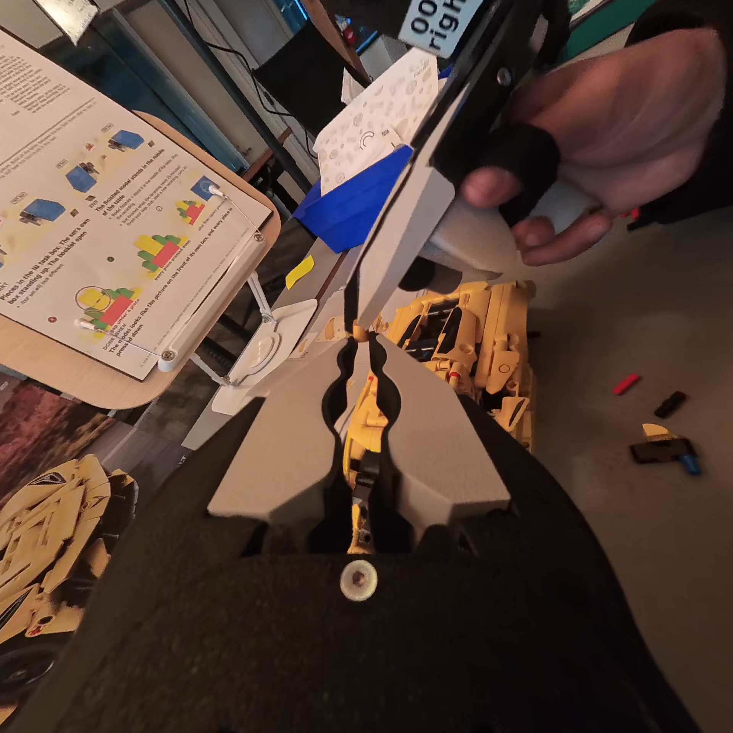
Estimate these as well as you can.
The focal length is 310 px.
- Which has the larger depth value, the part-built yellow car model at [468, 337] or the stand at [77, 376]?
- the stand
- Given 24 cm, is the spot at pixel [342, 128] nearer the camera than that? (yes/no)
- no
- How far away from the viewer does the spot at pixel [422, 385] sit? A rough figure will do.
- 10 cm
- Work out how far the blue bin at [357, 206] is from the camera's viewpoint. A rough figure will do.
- 47 cm
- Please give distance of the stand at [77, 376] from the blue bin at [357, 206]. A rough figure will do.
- 41 cm
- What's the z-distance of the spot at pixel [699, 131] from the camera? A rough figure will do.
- 14 cm
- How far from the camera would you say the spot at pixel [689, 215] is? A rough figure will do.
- 18 cm
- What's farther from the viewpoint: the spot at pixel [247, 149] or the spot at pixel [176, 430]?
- the spot at pixel [247, 149]
